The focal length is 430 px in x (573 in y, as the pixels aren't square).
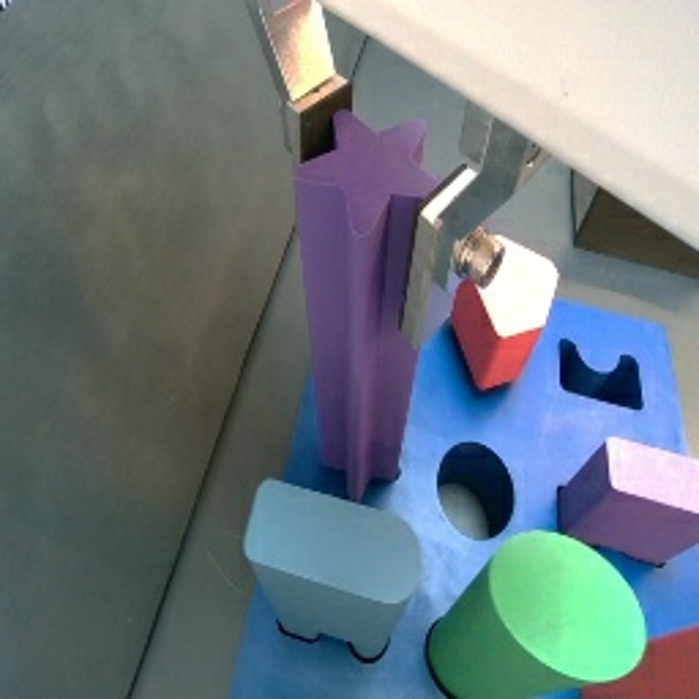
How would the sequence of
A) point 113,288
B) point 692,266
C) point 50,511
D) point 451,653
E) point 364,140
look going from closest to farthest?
point 364,140, point 451,653, point 50,511, point 113,288, point 692,266

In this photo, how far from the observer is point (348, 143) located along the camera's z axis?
136 millimetres

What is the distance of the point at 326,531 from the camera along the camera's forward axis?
0.129m

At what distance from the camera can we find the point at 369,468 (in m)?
0.235

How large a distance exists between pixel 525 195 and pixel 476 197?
35.9 centimetres

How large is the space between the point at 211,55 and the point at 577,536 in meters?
0.362

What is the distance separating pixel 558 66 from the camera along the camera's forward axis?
6.3cm

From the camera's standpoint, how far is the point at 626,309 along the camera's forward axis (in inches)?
14.14

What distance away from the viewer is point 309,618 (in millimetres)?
166

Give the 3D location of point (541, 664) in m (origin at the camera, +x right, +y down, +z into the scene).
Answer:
(0.055, 0.064, 0.116)

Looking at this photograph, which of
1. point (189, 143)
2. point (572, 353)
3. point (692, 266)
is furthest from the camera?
point (692, 266)

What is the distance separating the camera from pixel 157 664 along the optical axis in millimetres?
245

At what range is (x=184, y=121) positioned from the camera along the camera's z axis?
12.45 inches

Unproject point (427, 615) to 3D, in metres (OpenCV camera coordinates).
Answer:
(0.043, 0.098, 0.212)

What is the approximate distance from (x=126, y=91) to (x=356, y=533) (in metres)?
0.278

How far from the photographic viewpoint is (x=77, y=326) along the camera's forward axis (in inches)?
9.55

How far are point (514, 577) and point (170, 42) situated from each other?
1.130ft

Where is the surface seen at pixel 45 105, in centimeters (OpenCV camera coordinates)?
(-17.3, -10.9, 24.8)

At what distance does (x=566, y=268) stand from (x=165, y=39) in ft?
1.173

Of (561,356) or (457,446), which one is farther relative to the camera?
(561,356)

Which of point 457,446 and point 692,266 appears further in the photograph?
point 692,266

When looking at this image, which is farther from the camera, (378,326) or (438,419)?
(438,419)

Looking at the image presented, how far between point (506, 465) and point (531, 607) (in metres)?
0.132
